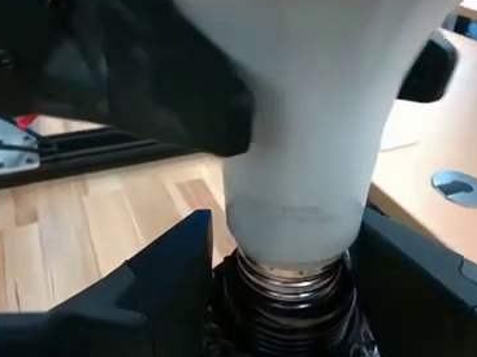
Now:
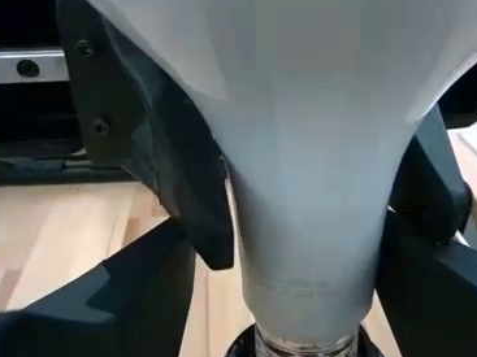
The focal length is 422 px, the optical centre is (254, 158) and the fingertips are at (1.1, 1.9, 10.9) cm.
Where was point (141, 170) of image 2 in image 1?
[66, 104]
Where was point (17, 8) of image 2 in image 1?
out of view
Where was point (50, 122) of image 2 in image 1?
out of view
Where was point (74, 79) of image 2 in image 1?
out of view
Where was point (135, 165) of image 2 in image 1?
[55, 101]
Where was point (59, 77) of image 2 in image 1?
out of view
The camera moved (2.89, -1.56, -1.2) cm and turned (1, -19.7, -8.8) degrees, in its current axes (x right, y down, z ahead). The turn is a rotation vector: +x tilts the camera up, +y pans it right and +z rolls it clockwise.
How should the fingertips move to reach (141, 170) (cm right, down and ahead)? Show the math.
In image 1: (66, 104)
Lens distortion: small
With the camera's turn undone = (66, 104) rotated by (-1, 19.7, 8.8) degrees = (231, 100)
Disparity in x = 231 - 141 = 90 px
Pixels from centre = 231 - 254 = -23 px
Depth = (focal length · move right - pixels from centre · move ahead) / disparity = (422 · 2.89 - (-23) · (-1.2)) / 90 = (1219.58 - 27.6) / 90 = 1191.98 / 90 = 13.2 cm
Right of the camera = (x - centre x) · depth / focal length = (141 - 254) · 13.2 / 422 = -3.5 cm
Down from the camera = (y - centre y) · depth / focal length = (170 - 158) · 13.2 / 422 = 0.4 cm
From the fingertips = (right, down, depth) - fingertips = (-3.5, 0.4, 13.2) - (1.1, 1.9, 10.9) = (-4.6, -1.5, 2.3) cm
Between the fingers? no
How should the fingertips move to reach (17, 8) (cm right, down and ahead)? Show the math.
In image 1: out of view, so can't triangulate
Estimated depth ≈ 12.1 cm
Right of the camera = (x - centre x) · depth / focal length = (17 - 254) · 12.1 / 422 = -6.8 cm
Down from the camera = (y - centre y) · depth / focal length = (8 - 158) · 12.1 / 422 = -4.3 cm
From the fingertips = (right, down, depth) - fingertips = (-6.8, -4.3, 12.1) - (1.1, 1.9, 10.9) = (-7.9, -6.2, 1.2) cm
Between the fingers? no
